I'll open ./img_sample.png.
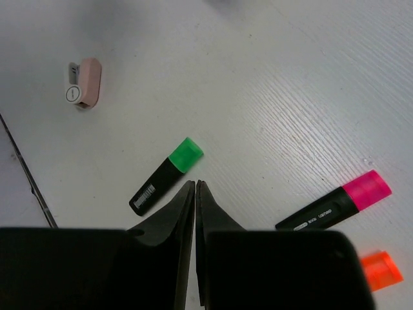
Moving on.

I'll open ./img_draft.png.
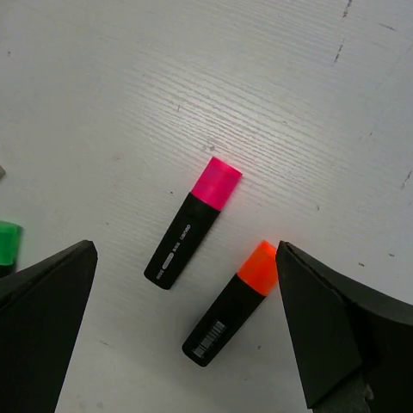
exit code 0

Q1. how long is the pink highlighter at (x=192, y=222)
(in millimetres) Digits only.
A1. 105

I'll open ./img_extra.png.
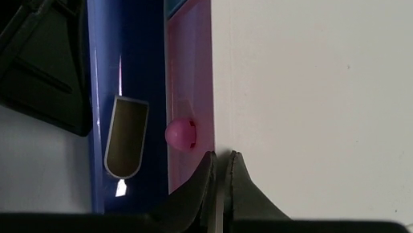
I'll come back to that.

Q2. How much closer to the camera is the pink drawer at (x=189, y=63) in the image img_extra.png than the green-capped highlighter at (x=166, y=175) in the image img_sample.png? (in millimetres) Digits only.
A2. 115

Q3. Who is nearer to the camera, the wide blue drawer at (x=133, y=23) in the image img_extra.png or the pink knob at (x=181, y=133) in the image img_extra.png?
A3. pink knob

